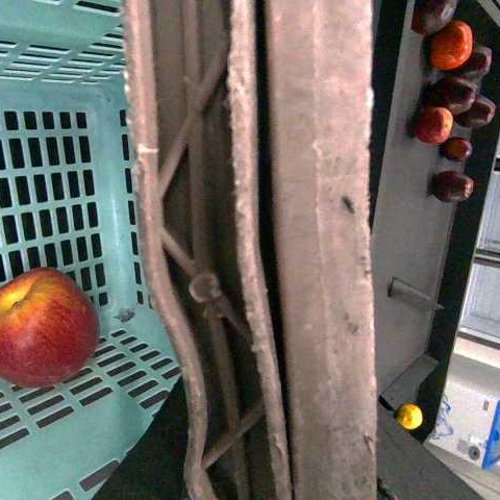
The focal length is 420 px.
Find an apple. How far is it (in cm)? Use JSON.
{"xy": [35, 326], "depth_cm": 26.7}
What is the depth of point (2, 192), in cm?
29.1
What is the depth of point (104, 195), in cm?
33.7
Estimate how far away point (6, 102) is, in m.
0.278
